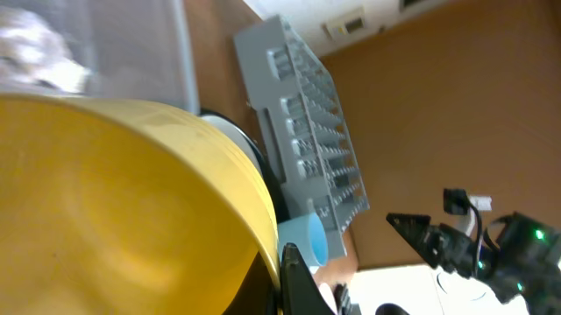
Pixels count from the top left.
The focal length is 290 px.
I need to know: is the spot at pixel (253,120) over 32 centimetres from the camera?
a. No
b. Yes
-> b
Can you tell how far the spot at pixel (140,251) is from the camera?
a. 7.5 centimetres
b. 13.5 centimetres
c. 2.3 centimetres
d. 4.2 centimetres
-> b
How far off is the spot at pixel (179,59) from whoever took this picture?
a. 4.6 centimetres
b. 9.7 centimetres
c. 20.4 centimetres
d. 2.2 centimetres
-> c
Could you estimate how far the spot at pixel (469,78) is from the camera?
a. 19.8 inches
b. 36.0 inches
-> b
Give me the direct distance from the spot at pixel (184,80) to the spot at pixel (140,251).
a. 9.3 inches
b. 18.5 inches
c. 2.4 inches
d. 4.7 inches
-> d
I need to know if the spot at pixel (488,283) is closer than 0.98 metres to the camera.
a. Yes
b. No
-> a
